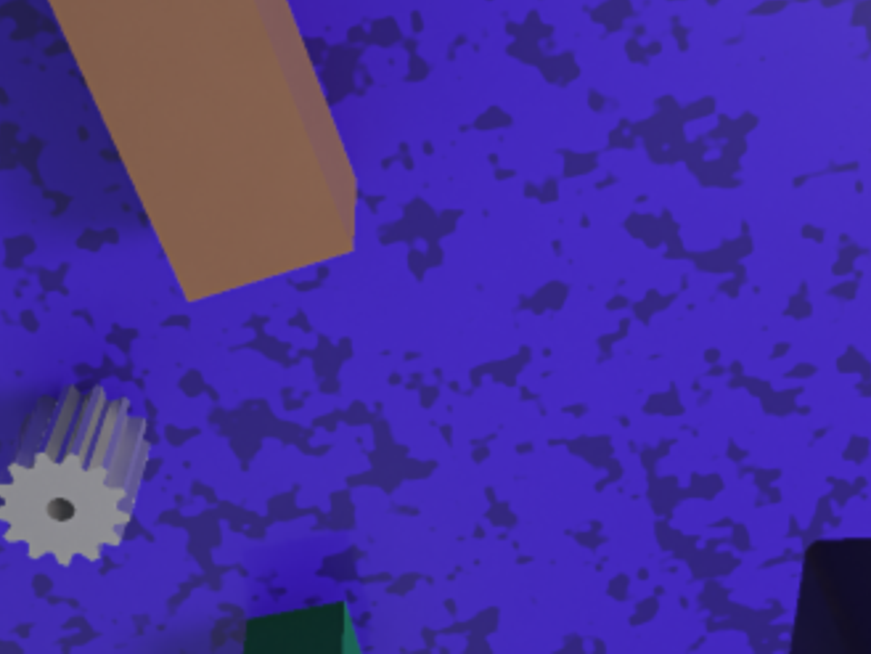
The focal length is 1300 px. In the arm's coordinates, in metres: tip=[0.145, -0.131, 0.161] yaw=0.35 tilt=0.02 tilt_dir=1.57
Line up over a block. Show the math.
Block: at (199, 72)
Going straight down, the gripper lands at: (344, 121)
Gap right in the image ≈ -0.021 m
Gap up in the image ≈ 0.021 m
Image right, in the arm's axes = (cos(yaw), sin(yaw)) = (cos(0.35), sin(0.35)) = (0.939, 0.343)
Image up, in the arm's axes = (-sin(yaw), cos(yaw)) = (-0.343, 0.939)
Move = gap right × image right + gap up × image up = -0.021 × (0.939, 0.343) + 0.021 × (-0.343, 0.939) = (-0.027, 0.013) m
Target = tip + move = (0.145, -0.131) + (-0.027, 0.013) = (0.118, -0.118) m
Distance to move = √((-0.027)² + 0.013²) = 0.030 m
Lined up before the move (within 0.02 m)? 0.030 ≥ 0.02, so no
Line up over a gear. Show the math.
Gear: at (72, 475)
Going straight down, the gripper lands at: (344, 121)
Gap right in the image ≈ -0.052 m
Gap up in the image ≈ -0.061 m
Image right, in the arm's axes = (cos(yaw), sin(yaw)) = (cos(0.35), sin(0.35)) = (0.939, 0.343)
Image up, in the arm's axes = (-sin(yaw), cos(yaw)) = (-0.343, 0.939)
Move = gap right × image right + gap up × image up = -0.052 × (0.939, 0.343) + (-0.061) × (-0.343, 0.939) = (-0.028, -0.075) m
Target = tip + move = (0.145, -0.131) + (-0.028, -0.075) = (0.117, -0.206) m
Distance to move = √((-0.028)² + (-0.075)²) = 0.080 m
Lined up before the move (within 0.02 m)? 0.080 ≥ 0.02, so no
